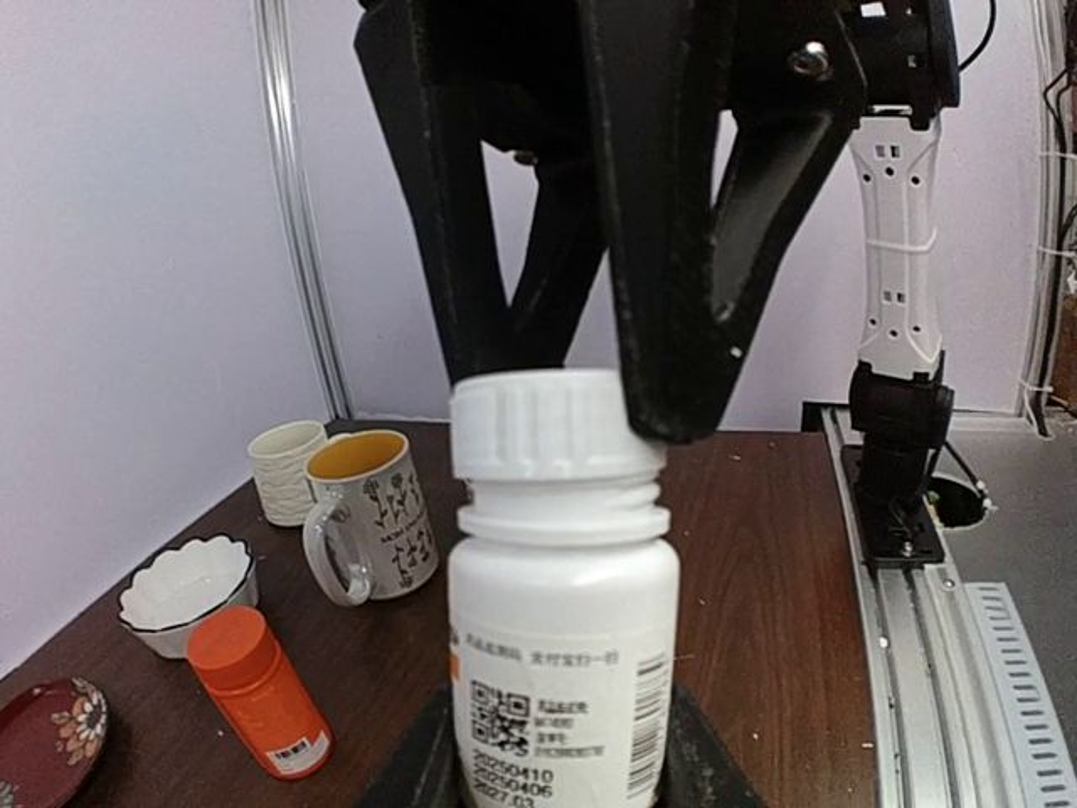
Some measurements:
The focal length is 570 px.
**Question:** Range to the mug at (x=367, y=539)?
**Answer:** 16.0 in

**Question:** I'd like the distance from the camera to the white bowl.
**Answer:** 18.0 in

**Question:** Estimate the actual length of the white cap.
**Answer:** 0.9 in

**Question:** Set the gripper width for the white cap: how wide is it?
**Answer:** 0.5 in

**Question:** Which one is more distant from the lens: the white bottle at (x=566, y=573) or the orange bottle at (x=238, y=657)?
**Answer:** The orange bottle

